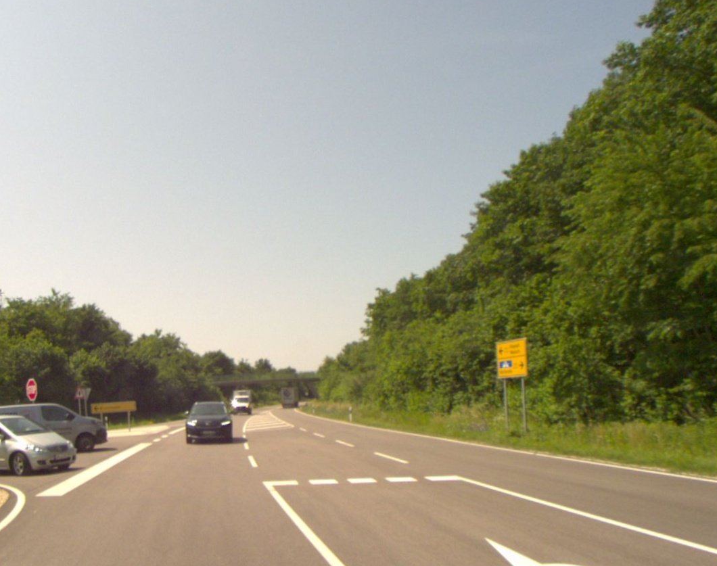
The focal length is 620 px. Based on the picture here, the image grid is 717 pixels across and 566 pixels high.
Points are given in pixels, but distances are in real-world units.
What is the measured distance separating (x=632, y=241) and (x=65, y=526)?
57.3 feet

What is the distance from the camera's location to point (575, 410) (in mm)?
24487

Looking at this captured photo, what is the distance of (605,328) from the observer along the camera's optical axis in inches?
1066

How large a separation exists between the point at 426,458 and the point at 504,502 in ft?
23.4

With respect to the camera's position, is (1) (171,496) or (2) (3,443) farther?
(2) (3,443)

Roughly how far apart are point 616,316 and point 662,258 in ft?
10.4

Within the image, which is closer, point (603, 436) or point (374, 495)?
point (374, 495)

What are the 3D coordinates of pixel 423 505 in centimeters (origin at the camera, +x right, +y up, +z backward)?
(95, -342, -962)

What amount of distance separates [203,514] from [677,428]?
13.3 meters

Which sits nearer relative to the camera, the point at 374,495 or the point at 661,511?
the point at 661,511

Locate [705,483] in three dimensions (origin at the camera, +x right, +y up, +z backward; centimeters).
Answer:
(578, -360, -1212)

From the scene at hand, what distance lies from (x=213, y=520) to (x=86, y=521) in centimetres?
188

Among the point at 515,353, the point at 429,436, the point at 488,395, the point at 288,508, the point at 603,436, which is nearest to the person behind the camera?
the point at 288,508

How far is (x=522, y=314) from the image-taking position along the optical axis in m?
29.4

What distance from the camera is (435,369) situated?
4181cm

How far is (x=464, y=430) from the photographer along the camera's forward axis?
2614cm

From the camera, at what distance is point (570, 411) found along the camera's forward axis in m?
24.6

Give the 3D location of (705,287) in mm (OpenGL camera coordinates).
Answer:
(9478, -433, -21335)

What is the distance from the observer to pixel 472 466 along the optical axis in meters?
15.0

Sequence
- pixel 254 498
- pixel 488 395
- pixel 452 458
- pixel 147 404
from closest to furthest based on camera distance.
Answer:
pixel 254 498, pixel 452 458, pixel 488 395, pixel 147 404

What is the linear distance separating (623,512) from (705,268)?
11423 mm

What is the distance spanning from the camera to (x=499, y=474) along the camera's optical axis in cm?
1371

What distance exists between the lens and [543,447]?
1980 centimetres
